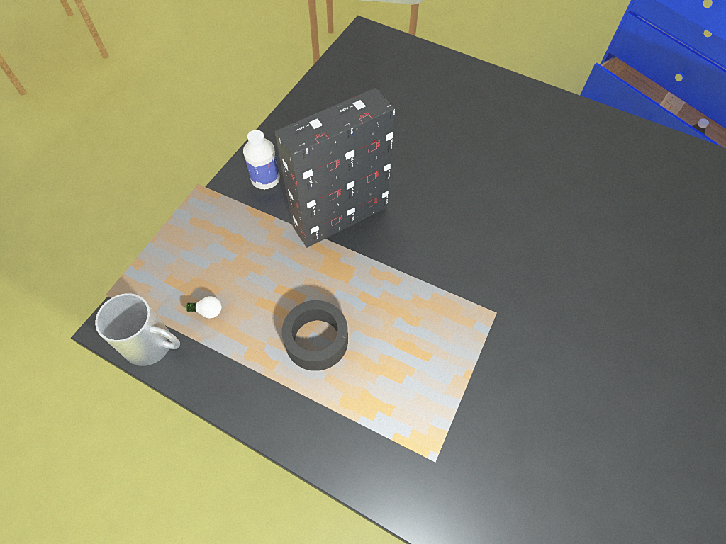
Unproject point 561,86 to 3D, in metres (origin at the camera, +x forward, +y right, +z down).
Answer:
(2.321, 0.872, -0.819)

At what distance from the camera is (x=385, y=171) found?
0.950 m

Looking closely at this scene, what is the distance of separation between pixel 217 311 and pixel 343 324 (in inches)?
8.79

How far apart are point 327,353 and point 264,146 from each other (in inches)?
16.34

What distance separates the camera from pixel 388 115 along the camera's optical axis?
0.829m

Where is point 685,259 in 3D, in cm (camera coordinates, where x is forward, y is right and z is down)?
(100.3, 61.4, -2.4)

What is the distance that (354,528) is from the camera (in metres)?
1.455

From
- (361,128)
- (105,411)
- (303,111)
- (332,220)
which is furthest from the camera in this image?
(105,411)

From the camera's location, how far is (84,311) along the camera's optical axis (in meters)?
1.767

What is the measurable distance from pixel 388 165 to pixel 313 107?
34.7cm

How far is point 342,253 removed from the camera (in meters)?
1.000

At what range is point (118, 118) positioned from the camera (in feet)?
7.215

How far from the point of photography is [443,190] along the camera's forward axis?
107.8 centimetres

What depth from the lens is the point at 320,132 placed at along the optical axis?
800 mm

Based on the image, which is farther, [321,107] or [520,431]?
[321,107]

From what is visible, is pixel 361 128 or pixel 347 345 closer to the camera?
pixel 361 128

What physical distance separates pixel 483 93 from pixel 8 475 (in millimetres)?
1658
